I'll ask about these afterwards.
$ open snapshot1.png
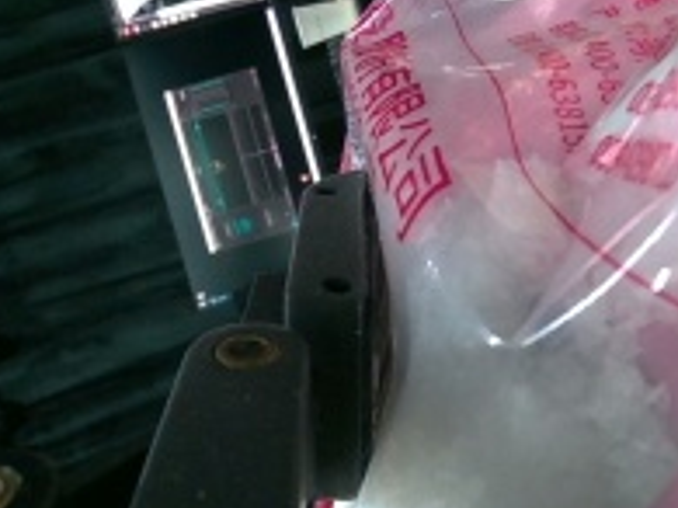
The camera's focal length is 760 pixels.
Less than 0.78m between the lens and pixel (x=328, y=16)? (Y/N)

N

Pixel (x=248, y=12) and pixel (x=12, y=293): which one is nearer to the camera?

pixel (x=248, y=12)

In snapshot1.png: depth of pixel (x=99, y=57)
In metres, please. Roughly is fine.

2.4m

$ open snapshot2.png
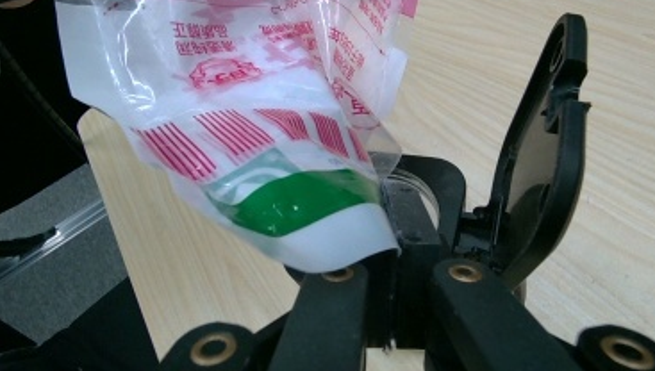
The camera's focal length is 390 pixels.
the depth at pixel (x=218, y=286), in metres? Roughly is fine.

0.3m

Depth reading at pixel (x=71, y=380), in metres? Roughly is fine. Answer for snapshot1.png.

2.6m

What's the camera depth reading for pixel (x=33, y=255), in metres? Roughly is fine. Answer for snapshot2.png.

1.2m

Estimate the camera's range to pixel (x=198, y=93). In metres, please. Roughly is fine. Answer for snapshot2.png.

0.1m

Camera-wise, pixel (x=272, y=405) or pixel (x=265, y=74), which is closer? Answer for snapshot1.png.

pixel (x=272, y=405)

